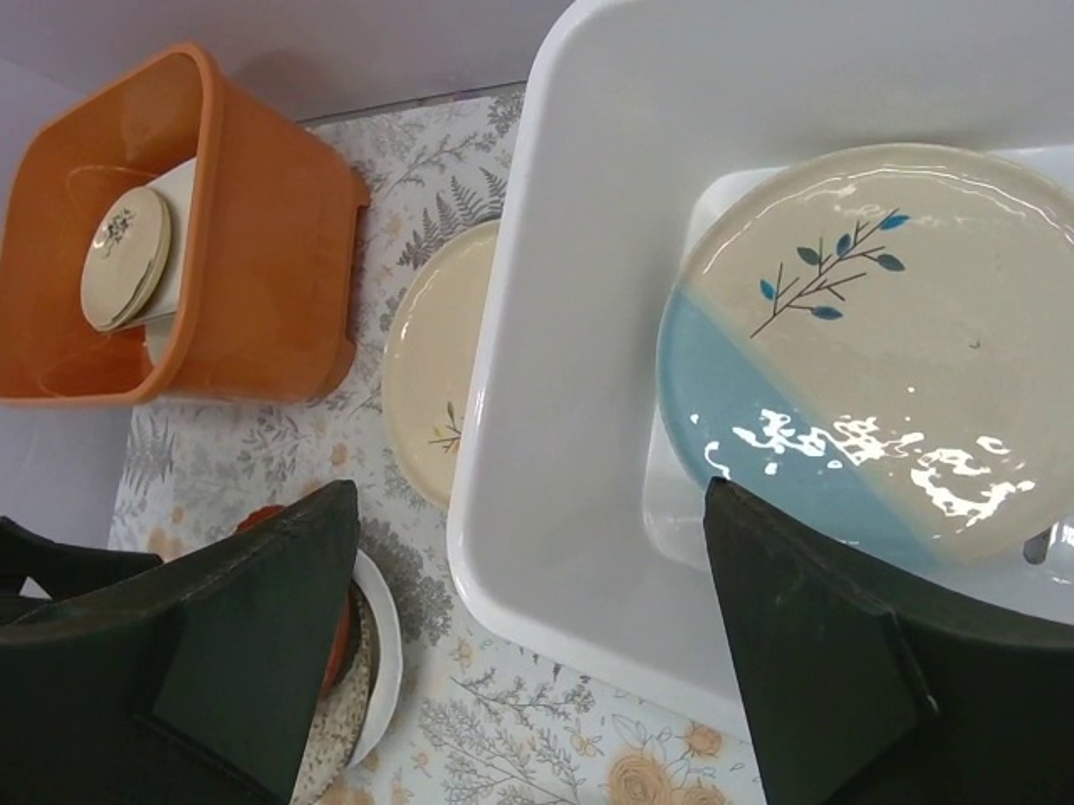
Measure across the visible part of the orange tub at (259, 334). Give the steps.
Real size ≈ 25.6 cm
Edge pixels: (184, 46), (184, 394)
Size in pixels = 394 - 46 = 348 px
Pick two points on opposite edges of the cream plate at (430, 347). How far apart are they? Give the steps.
Real size ≈ 18.0 cm
Edge pixels: (408, 479), (450, 241)
Size in pixels = √((450 - 408)² + (479 - 241)²) = 242 px
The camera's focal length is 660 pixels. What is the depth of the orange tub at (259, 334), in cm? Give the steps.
Distance from the camera = focal length · real size / size in pixels = 660 · 25.6 / 348 = 48.6 cm
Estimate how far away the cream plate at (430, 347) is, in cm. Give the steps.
Distance from the camera = focal length · real size / size in pixels = 660 · 18.0 / 242 = 49.1 cm
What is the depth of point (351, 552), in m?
0.142
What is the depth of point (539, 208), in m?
0.293
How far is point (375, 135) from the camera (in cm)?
61.3
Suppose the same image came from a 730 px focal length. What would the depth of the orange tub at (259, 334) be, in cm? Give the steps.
Distance from the camera = focal length · real size / size in pixels = 730 · 25.6 / 348 = 53.7 cm
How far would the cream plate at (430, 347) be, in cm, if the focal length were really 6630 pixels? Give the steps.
Distance from the camera = focal length · real size / size in pixels = 6630 · 18.0 / 242 = 493.1 cm
